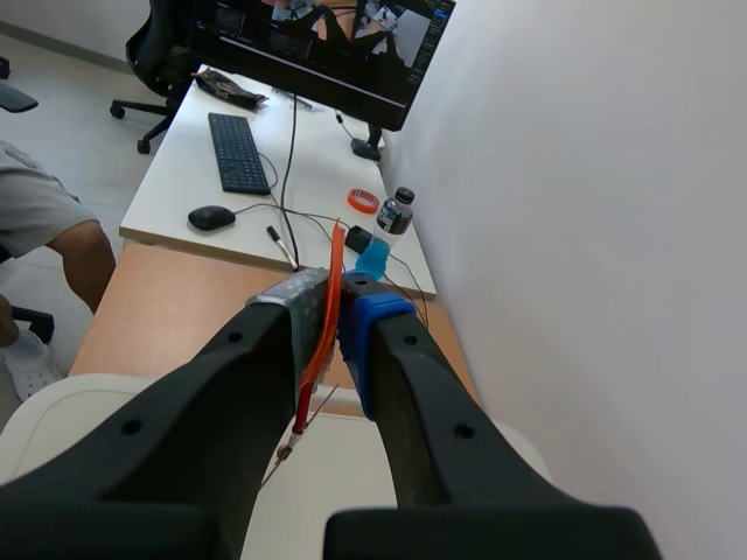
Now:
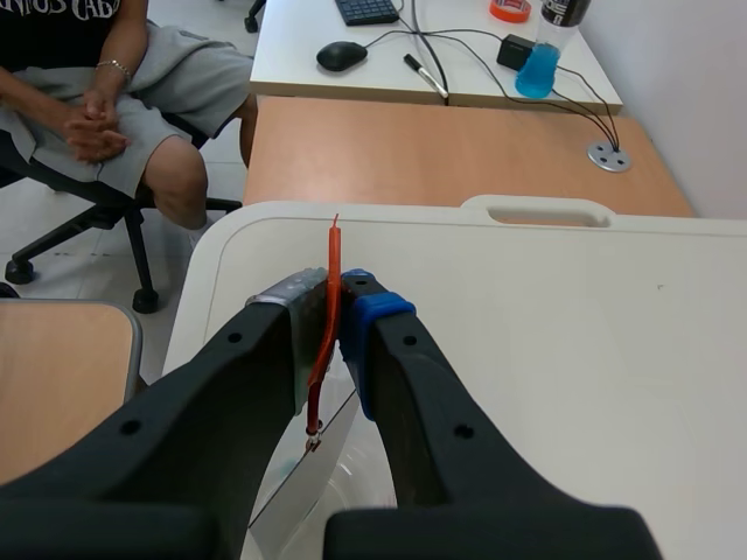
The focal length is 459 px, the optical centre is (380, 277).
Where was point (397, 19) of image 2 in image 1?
[268, 193]
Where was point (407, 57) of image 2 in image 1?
[270, 229]
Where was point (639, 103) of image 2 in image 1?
[449, 296]
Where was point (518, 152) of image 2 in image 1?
hidden
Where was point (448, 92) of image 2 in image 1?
[298, 265]
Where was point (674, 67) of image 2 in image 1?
[469, 275]
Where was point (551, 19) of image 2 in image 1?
[382, 226]
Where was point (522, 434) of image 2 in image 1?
out of view
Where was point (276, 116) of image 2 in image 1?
[136, 262]
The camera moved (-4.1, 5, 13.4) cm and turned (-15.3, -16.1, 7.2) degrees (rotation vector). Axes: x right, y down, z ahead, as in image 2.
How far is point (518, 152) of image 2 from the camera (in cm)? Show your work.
In image 1: hidden, so can't triangulate
Estimated depth ≈ 75.0 cm
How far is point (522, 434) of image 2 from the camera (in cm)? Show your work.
In image 1: out of view, so can't triangulate
Estimated depth ≈ 26.5 cm
